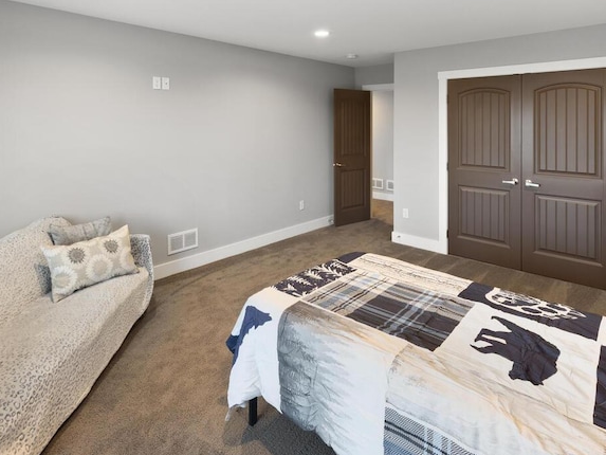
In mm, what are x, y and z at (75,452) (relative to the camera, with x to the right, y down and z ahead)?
(-1088, 1075, 1975)

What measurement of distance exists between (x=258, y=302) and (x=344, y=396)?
2.18 feet

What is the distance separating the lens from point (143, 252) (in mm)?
3387

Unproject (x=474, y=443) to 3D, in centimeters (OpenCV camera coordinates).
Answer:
(53, 67, 130)

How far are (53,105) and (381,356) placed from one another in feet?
10.7

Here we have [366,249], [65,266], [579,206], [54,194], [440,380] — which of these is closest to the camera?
[440,380]

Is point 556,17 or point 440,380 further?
point 556,17

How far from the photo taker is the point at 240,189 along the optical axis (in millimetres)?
5045

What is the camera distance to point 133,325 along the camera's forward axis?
3256 mm

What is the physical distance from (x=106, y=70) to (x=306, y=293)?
286 cm

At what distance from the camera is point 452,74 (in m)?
4.72

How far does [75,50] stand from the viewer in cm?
345

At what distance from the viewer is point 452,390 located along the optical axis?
1.40 meters

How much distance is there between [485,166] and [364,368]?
3709 mm

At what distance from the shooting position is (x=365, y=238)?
581 cm

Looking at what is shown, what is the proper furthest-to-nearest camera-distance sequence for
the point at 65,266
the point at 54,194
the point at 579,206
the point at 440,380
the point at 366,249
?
the point at 366,249
the point at 579,206
the point at 54,194
the point at 65,266
the point at 440,380

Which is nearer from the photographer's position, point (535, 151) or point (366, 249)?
point (535, 151)

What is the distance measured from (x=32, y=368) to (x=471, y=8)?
12.4ft

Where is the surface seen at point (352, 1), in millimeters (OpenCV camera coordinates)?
(365, -1666, 3151)

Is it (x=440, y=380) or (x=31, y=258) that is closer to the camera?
(x=440, y=380)

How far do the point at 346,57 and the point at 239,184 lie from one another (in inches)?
88.3

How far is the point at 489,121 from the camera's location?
4.54 metres

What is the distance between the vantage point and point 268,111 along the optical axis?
5.29 m
